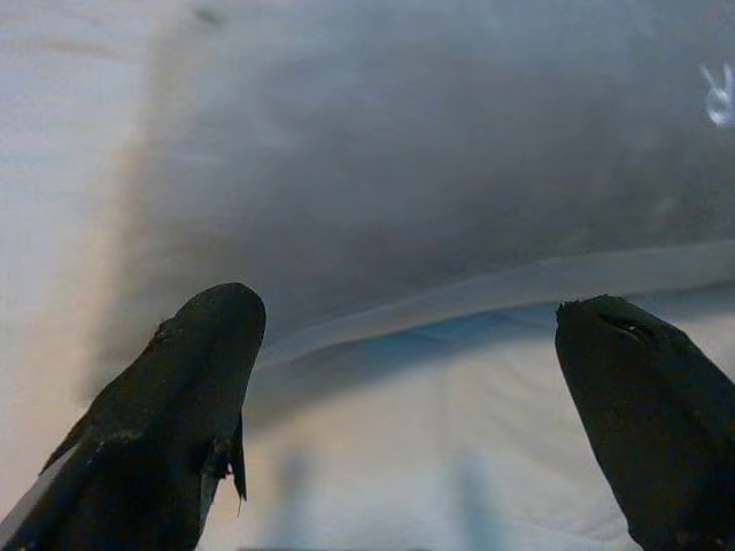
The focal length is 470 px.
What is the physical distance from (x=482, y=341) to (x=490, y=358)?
0.010 metres

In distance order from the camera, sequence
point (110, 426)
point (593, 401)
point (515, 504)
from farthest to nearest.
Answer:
point (515, 504)
point (593, 401)
point (110, 426)

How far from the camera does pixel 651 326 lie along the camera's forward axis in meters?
0.080

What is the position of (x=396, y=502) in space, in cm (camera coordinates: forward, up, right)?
(22.3, -10.6, 1.1)

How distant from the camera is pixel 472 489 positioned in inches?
9.01

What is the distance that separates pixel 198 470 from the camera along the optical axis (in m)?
0.069

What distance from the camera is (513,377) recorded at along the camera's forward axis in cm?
25.5

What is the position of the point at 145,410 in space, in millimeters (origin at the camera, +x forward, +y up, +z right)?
(62, -17, -30)

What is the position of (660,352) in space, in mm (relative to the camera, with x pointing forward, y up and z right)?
(74, -12, 45)

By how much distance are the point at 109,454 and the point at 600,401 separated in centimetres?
7.9

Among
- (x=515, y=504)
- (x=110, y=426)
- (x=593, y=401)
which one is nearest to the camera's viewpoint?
(x=110, y=426)

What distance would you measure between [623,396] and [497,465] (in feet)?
0.572

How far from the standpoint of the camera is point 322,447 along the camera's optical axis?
0.233 m

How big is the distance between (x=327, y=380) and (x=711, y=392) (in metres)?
0.196

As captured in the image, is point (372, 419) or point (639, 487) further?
point (372, 419)

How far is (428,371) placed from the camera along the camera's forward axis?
253mm

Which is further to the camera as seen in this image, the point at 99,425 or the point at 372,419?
the point at 372,419

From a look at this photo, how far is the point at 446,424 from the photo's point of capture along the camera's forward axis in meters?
0.242

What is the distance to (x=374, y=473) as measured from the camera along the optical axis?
0.749ft

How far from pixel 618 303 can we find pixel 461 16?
107 mm

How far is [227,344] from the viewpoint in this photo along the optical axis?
0.264ft

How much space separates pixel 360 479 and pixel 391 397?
42mm
